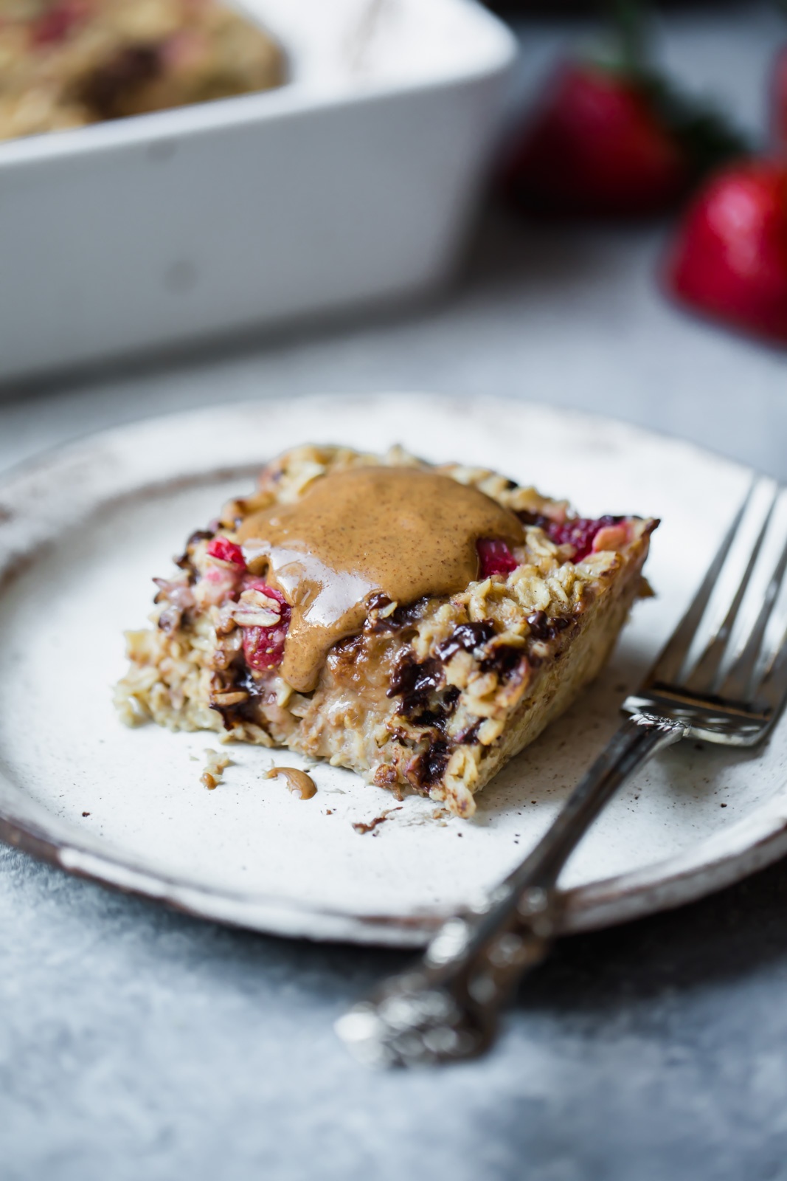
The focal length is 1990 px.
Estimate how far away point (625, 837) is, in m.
0.301
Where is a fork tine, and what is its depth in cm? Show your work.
Location: (696, 606)
Edges: (661, 682), (755, 481)
Size in pixels = sqrt((755 - 661)**2 + (682 - 481)**2) = 222 px
Actual size ~ 3.7 cm
Distance from the camera = focal length * actual size / size in pixels = 1990 * 3.7 / 222 = 33.2 cm
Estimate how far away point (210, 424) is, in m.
0.393
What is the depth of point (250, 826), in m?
0.302
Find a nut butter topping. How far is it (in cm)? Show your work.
Location: (366, 552)
Edges: (276, 587), (491, 500)
Size in pixels = sqrt((491 - 276)**2 + (587 - 500)**2) = 232 px
Actual size ~ 3.7 cm
Distance from the camera = focal length * actual size / size in pixels = 1990 * 3.7 / 232 = 31.7 cm
